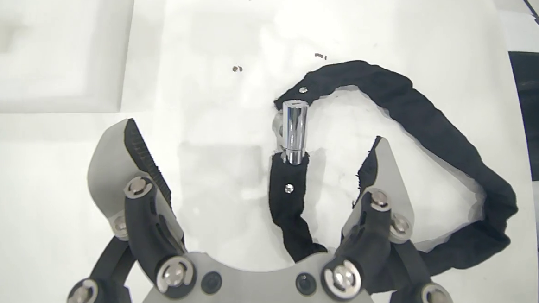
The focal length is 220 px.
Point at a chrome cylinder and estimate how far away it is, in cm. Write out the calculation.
Location: (294, 110)
Opposite edges: (290, 163), (295, 99)
Apparent size = √((295 − 290)² + (163 − 99)²) = 64 px
Actual size ≈ 4.8 cm
Distance from the camera = focal length × actual size / apparent size = 220 × 4.8 / 64 = 16.5 cm
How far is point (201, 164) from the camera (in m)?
0.19
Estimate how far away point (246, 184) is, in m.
0.19
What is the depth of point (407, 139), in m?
0.20
